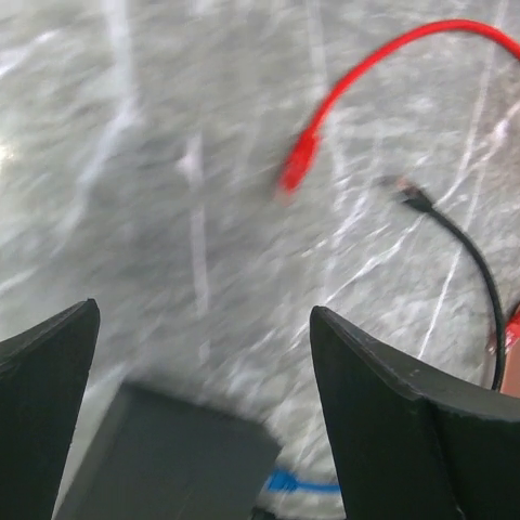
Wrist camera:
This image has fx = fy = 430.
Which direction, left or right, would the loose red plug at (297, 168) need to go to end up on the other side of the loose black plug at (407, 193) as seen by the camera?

right

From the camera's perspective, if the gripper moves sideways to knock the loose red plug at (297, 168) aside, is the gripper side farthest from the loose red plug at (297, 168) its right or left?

left

